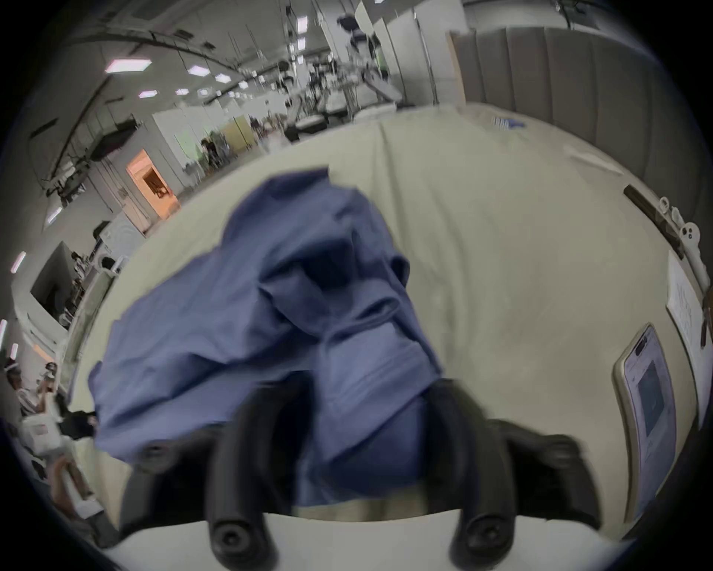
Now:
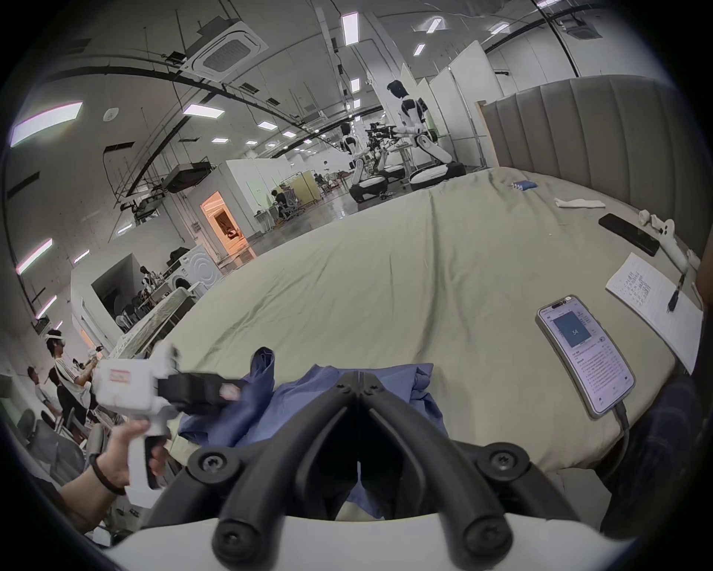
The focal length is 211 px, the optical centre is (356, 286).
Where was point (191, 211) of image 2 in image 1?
[117, 177]
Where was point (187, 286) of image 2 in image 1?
[112, 264]
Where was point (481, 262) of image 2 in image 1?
[493, 226]
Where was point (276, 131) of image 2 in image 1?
[208, 76]
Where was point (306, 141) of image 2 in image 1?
[242, 84]
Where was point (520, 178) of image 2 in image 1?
[499, 114]
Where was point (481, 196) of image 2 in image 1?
[452, 125]
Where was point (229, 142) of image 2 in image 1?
[157, 94]
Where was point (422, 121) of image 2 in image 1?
[373, 56]
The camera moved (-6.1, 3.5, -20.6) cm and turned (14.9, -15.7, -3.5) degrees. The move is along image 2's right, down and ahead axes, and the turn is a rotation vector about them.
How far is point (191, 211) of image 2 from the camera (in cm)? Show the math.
In image 1: (117, 177)
Lens distortion: too large to triangulate
Depth by eye ≈ 616.2 cm
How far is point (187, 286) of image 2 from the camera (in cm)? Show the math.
In image 1: (112, 264)
Lens distortion: too large to triangulate
Depth by eye ≈ 229.0 cm
